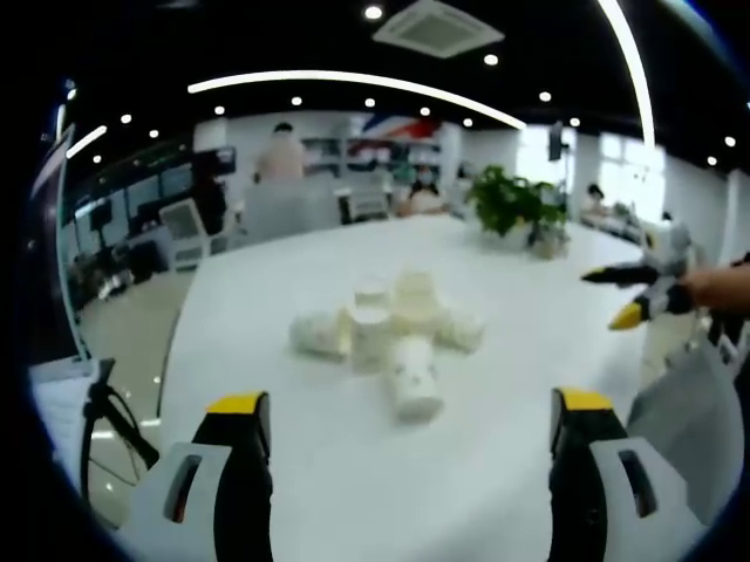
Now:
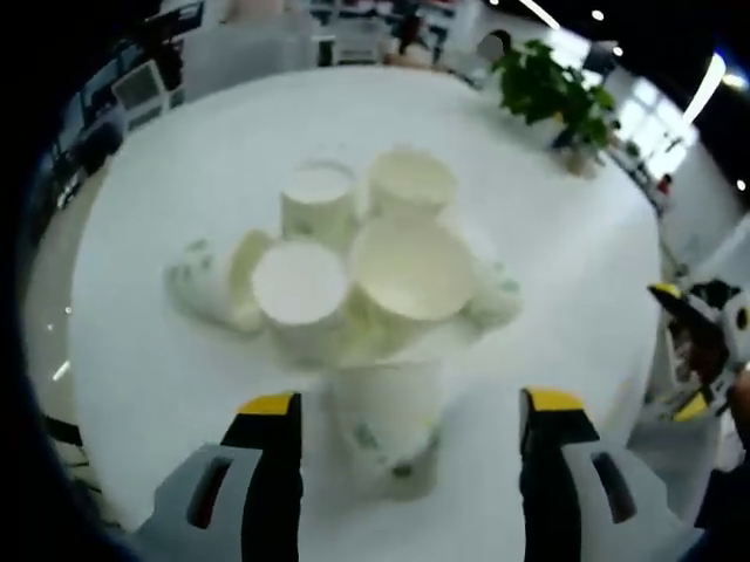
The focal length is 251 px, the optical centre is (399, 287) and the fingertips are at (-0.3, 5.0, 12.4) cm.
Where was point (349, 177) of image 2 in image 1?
[385, 284]
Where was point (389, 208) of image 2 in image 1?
[405, 295]
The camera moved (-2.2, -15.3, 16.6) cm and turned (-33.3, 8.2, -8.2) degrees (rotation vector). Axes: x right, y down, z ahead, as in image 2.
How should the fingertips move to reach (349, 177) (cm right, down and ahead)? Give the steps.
In image 1: (385, 284)
Lens distortion: too large to triangulate
Estimated depth ≈ 16.3 cm
Right of the camera ≈ -3.6 cm
Down from the camera ≈ -7.8 cm
From the fingertips = (right, down, depth) - fingertips = (-3.6, -7.8, 16.3) - (-0.3, 5.0, 12.4) = (-3.3, -12.8, 3.9) cm
Is that point where the fingertips would close? no
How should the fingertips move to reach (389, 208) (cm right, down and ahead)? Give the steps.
In image 1: (405, 295)
Lens distortion: small
Corrected for the turn = (405, 295) rotated by (33.3, -8.2, 8.2) degrees = (376, 131)
Disparity in y = 131 - 208 = -77 px
Pixels from centre = 131 - 287 = -156 px
Depth = (focal length · move down - pixels from centre · move ahead) / disparity = (251 · (-15.3) - (-156) · 16.6) / (-77) = (-3840.3 - (-2589.6)) / (-77) = -1250.7 / (-77) = 16.2 cm
Right of the camera ≈ -0.7 cm
Down from the camera ≈ -5.3 cm
From the fingertips = (right, down, depth) - fingertips = (-0.7, -5.3, 16.2) - (-0.3, 5.0, 12.4) = (-0.4, -10.3, 3.8) cm
Is that point where the fingertips would close? no
